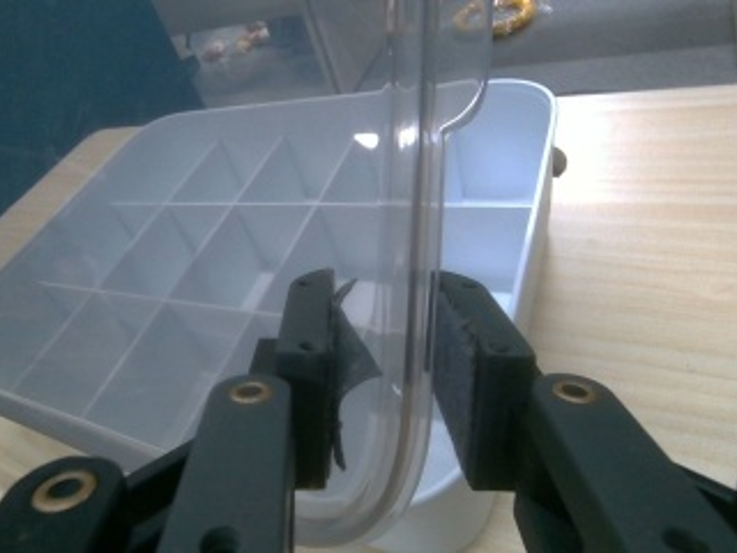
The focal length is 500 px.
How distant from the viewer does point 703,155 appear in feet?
1.043

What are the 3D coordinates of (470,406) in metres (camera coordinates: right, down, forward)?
(0.017, 0.021, 0.083)

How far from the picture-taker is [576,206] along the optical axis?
319 mm

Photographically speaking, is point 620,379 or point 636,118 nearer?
point 620,379

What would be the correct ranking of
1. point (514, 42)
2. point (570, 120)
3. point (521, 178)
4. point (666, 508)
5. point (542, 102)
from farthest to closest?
1. point (514, 42)
2. point (570, 120)
3. point (521, 178)
4. point (542, 102)
5. point (666, 508)

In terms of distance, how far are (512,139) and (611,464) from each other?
27.9 cm

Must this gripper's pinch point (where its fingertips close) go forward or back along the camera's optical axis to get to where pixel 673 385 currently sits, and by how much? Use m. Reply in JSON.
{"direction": "forward", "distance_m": 0.121}

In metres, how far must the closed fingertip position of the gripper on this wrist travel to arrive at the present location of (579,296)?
0.199

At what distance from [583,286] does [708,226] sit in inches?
2.97

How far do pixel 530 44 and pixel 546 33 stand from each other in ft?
0.272

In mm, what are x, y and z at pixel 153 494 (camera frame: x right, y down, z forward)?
(-29, 29, 65)

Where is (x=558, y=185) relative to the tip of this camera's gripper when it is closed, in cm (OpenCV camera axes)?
(12.2, -6.6, 22.2)

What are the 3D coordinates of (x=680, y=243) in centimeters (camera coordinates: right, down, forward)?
(16.9, -1.8, 28.2)

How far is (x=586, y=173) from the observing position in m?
0.335

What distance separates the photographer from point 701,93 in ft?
1.160

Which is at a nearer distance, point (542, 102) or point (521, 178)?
point (542, 102)

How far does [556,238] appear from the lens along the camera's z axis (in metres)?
0.307

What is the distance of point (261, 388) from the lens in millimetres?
74

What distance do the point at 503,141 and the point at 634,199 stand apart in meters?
0.085

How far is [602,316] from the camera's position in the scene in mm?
266

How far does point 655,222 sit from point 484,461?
0.866 feet

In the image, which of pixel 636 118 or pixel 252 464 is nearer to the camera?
pixel 252 464

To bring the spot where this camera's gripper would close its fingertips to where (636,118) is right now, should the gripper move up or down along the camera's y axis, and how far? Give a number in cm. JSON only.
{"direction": "up", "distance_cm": 11.5}

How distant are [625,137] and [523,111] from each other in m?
0.094

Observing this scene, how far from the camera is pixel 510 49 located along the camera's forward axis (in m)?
1.768

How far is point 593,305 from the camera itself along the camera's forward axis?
27.2 cm

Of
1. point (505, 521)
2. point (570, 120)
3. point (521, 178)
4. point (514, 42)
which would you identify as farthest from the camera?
point (514, 42)
